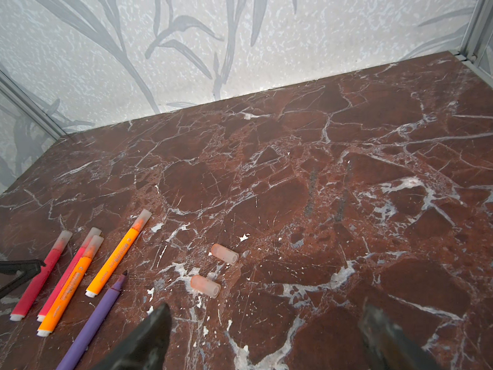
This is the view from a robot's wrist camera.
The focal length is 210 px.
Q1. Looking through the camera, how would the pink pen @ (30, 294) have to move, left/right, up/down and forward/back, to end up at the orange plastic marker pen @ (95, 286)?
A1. right: 0.116 meters, then up: 0.020 meters, then back: 0.021 meters

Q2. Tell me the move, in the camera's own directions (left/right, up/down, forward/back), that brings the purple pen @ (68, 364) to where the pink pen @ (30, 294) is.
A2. left: 0.126 meters, then up: 0.041 meters, then forward: 0.076 meters

